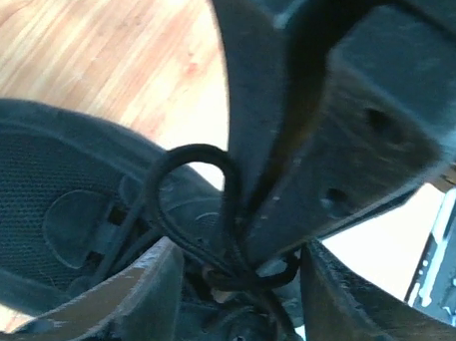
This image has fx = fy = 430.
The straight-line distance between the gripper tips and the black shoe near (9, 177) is 0.089 metres.
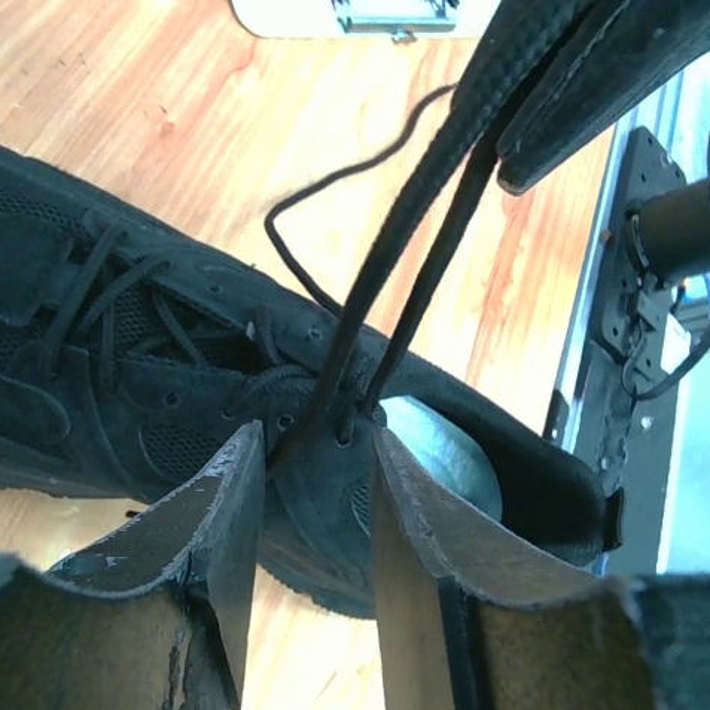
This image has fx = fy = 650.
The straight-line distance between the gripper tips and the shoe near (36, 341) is 0.074 metres.
